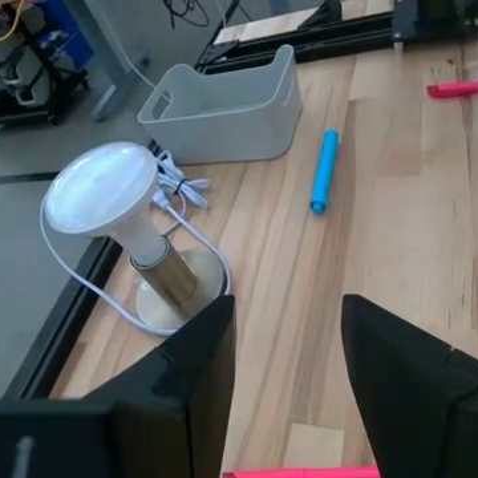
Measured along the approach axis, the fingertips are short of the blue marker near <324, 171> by 38 centimetres.
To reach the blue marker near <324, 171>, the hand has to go right.
